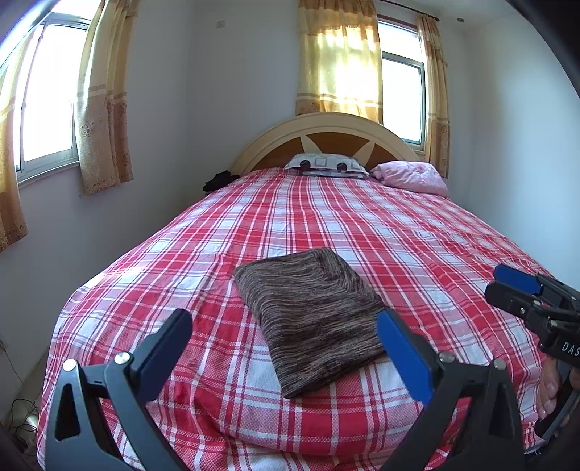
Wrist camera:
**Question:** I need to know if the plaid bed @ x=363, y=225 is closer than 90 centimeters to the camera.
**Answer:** Yes.

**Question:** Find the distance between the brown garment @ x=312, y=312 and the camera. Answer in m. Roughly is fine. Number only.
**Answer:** 0.27

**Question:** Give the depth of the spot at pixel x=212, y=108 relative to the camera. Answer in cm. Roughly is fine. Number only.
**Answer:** 175

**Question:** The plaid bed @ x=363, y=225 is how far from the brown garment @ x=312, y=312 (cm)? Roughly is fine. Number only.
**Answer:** 47

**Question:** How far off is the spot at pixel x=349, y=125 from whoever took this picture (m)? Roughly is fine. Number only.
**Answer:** 1.66

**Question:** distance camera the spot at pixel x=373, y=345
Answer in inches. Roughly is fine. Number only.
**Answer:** 9

